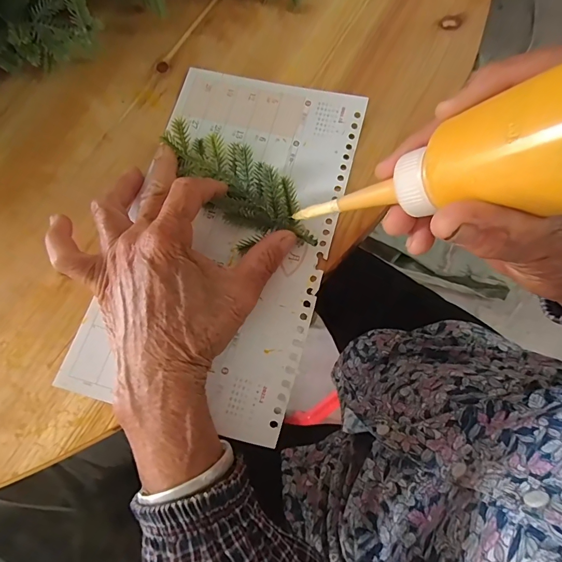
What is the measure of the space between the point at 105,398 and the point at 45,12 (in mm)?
274

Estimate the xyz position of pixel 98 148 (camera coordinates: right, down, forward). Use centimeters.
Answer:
(-13.7, -9.9, 29.1)

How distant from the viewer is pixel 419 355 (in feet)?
1.373

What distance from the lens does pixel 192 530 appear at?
0.187 m

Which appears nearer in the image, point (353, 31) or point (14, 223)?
point (14, 223)

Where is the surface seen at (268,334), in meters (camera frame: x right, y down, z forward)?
(-0.008, 0.034, 0.246)

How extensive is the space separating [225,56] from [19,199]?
190 millimetres

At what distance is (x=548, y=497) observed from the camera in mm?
204

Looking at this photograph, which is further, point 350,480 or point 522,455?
point 350,480

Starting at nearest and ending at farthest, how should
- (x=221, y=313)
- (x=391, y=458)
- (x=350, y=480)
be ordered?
(x=221, y=313) → (x=391, y=458) → (x=350, y=480)

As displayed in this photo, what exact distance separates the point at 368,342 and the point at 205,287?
0.292 m

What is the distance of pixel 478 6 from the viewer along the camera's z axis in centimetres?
30.8

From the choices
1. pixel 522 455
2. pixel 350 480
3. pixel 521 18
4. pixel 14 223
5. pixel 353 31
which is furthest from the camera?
pixel 521 18

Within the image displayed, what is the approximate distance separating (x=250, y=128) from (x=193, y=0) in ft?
0.440

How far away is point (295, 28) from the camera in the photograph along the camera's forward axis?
1.037 ft

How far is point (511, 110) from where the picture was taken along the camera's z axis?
0.453ft

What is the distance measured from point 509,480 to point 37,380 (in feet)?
0.967

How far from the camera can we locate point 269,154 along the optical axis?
11.12 inches

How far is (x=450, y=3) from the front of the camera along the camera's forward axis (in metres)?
0.307

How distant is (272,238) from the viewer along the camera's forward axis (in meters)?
0.243

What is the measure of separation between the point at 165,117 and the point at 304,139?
107 millimetres

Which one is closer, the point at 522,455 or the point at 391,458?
the point at 522,455

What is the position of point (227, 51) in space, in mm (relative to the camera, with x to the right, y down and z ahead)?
(-43, -184, 310)
